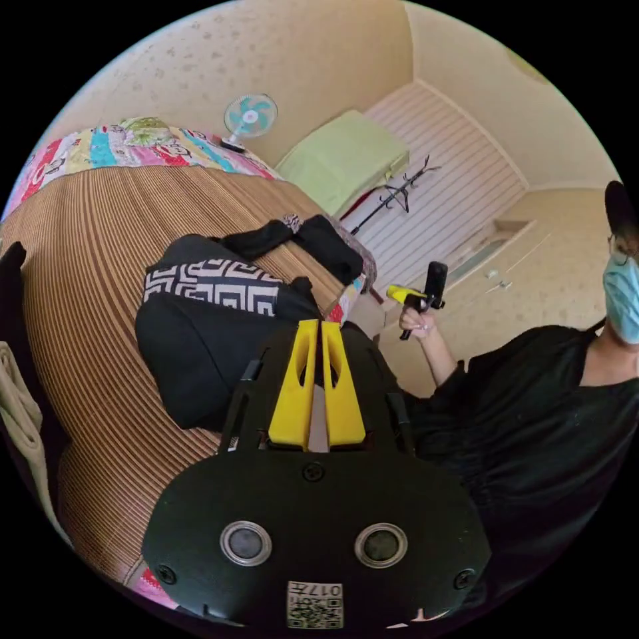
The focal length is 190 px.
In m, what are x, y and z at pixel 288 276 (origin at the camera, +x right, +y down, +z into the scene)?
(-0.101, -0.150, 0.545)

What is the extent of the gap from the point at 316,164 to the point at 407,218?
1.380m

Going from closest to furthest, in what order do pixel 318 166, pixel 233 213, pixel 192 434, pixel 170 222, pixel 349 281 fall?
1. pixel 192 434
2. pixel 170 222
3. pixel 233 213
4. pixel 349 281
5. pixel 318 166

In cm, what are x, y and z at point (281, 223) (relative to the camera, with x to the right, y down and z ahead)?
(-15.0, -37.6, 61.6)

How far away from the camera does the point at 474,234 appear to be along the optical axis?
6.438 ft

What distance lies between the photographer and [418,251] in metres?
2.396

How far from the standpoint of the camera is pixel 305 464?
0.048m

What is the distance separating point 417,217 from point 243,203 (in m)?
2.429

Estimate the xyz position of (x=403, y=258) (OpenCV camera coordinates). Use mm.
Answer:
(1192, -1006, 2531)

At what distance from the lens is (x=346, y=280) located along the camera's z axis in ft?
2.644

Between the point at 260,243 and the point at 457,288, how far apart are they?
1858 mm

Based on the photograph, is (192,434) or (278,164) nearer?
(192,434)

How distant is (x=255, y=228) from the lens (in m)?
0.570

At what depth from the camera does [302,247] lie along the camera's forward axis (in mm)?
735

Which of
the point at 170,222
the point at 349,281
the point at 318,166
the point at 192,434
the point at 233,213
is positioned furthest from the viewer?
the point at 318,166

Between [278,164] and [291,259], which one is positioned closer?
[291,259]

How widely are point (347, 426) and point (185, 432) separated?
0.251 meters

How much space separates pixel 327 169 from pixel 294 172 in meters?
0.392

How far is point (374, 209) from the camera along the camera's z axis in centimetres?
219.6

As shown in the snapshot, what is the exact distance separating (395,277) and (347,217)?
1140 mm

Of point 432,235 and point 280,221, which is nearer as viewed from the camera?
point 280,221

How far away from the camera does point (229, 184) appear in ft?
2.044

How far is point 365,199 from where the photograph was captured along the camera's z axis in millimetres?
2144
